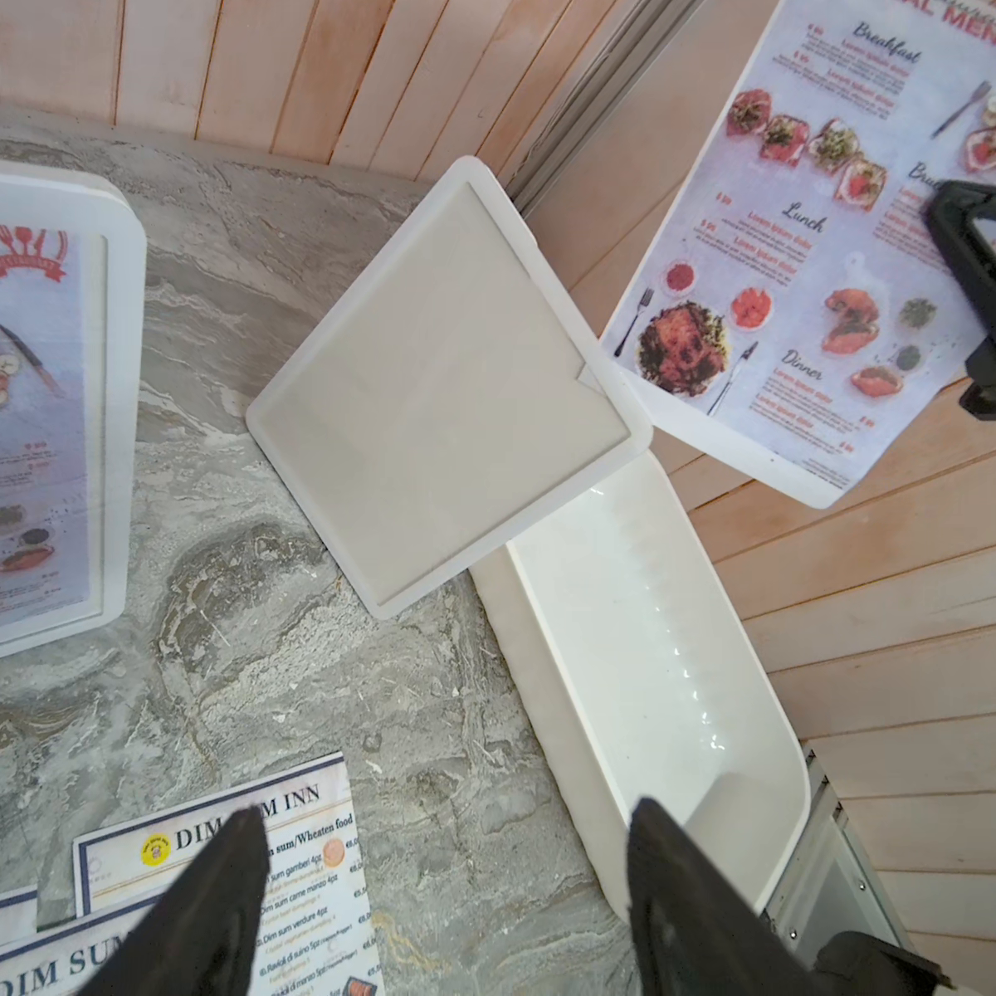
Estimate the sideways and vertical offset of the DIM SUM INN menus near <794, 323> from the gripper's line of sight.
right 6.0 in, then up 1.8 in
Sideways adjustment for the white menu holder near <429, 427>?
left 0.4 in
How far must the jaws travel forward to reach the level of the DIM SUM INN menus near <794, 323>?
approximately 7.5 in
